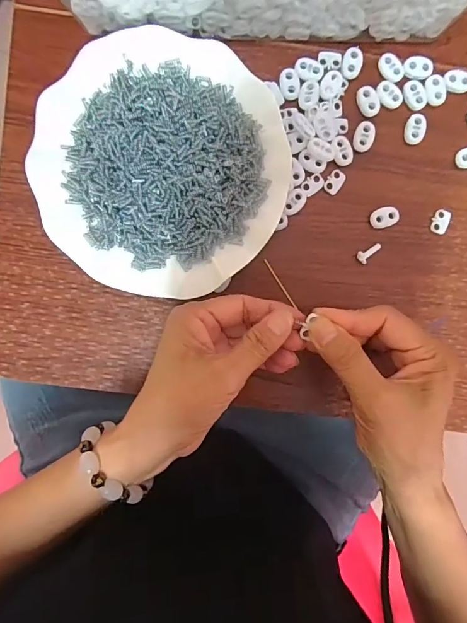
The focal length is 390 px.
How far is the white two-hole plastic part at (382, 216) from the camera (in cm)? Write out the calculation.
Endpoints: (369, 217), (399, 217)
Real size ≈ 2.4 cm
Size in the image = 399 - 369 = 30 px
Depth = focal length · real size / size in the image = 390 · 2.4 / 30 = 31.2 cm
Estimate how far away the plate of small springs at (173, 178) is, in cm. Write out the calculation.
Endpoints: (156, 25), (156, 297)
Real size ≈ 20.5 cm
Size in the image = 297 - 25 = 272 px
Depth = focal length · real size / size in the image = 390 · 20.5 / 272 = 29.4 cm
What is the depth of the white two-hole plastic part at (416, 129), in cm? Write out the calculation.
Endpoints: (415, 113), (415, 145)
Real size ≈ 2.5 cm
Size in the image = 145 - 113 = 32 px
Depth = focal length · real size / size in the image = 390 · 2.5 / 32 = 30.5 cm
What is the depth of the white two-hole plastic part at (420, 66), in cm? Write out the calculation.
Endpoints: (403, 67), (433, 67)
Real size ≈ 2.3 cm
Size in the image = 433 - 403 = 30 px
Depth = focal length · real size / size in the image = 390 · 2.3 / 30 = 29.9 cm
